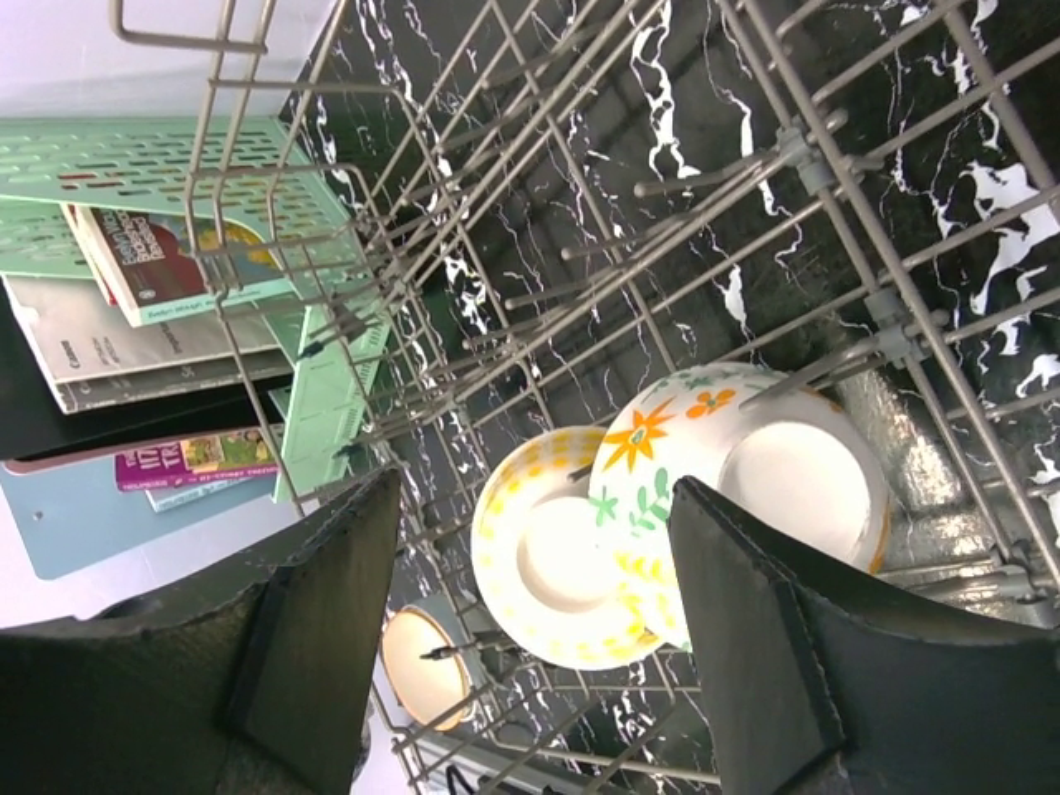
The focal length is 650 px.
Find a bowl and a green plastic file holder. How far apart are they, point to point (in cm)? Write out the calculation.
Bowl: at (554, 587), depth ≈ 28.5 cm
Green plastic file holder: at (123, 164), depth ≈ 53.8 cm
Difference across the image ≈ 45.3 cm
Depth difference = 53.8 - 28.5 = 25.3 cm
Distance = √(difference across the image² + depth difference²) = √(45.3² + 25.3²) = 51.9 cm
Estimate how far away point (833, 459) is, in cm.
21.7
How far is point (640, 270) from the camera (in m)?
0.364
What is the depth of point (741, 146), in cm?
31.3
